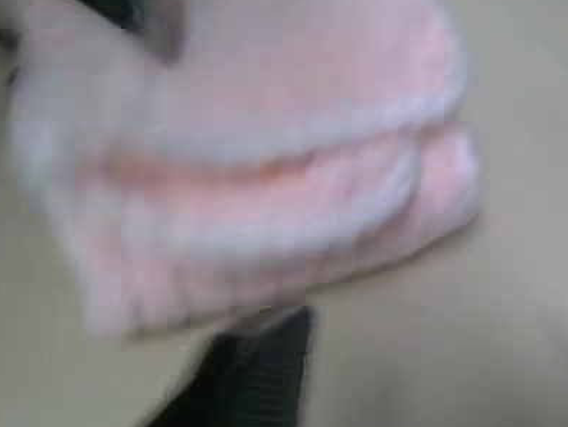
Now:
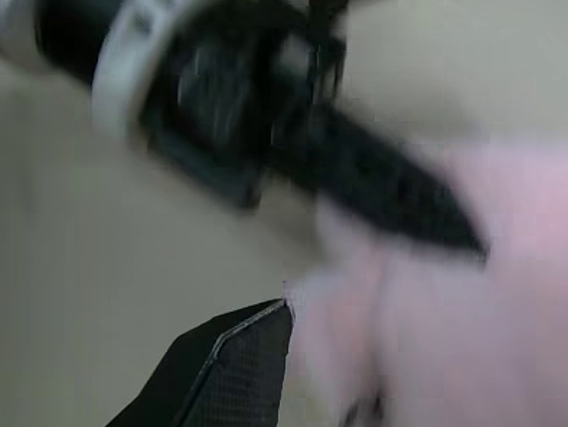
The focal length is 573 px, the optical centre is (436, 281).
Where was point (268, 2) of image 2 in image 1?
out of view
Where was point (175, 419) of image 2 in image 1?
on the gripper
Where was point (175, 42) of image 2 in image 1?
out of view
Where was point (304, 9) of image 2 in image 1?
out of view
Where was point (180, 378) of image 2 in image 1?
on the gripper
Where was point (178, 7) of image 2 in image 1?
out of view
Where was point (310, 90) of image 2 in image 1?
out of view
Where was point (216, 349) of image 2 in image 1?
on the gripper
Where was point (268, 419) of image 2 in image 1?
on the gripper
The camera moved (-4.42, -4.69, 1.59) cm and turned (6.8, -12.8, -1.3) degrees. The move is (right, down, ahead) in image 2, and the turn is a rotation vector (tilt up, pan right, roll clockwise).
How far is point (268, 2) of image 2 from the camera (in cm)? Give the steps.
Match in image 1: out of view, so can't triangulate
Depth by eye: about 16.1 cm
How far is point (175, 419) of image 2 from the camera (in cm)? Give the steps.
Match in image 1: it moves with the camera, so can't triangulate
Depth by eye: about 6.2 cm
